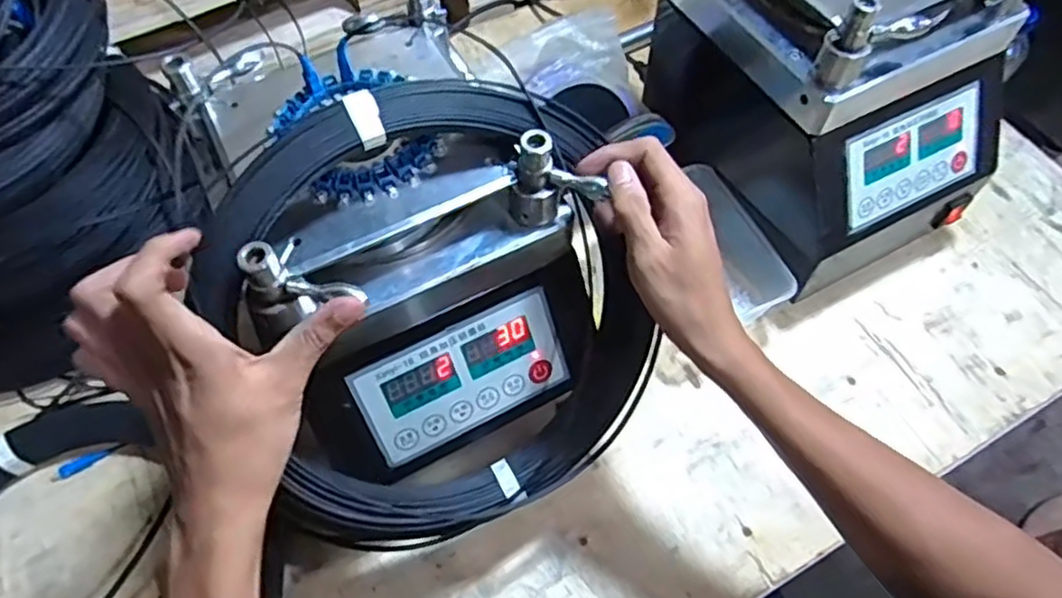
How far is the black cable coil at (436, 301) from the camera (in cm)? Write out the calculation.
Edge pixels: (327, 104), (508, 513)
True size ≈ 30.2 cm
Size in the image = sqrt((508 - 327)^2 + (513 - 104)^2) = 447 px
Focal length ≈ 680 px
Depth = focal length * true size / size in the image = 680 * 30.2 / 447 = 45.9 cm
